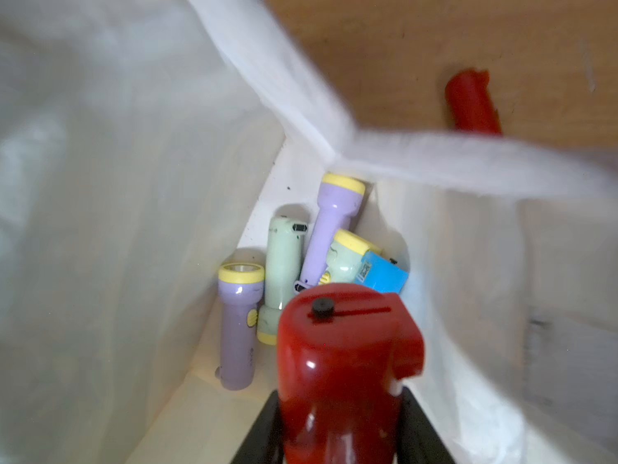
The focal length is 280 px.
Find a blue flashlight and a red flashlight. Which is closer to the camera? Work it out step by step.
Blue flashlight: pixel (381, 278), depth ≈ 21.8 cm
Red flashlight: pixel (341, 364), depth ≈ 6.6 cm
Comparison: 6.6 < 21.8
Closer to the camera: red flashlight
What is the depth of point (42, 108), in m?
0.078
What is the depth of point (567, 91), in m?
0.257
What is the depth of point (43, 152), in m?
0.082
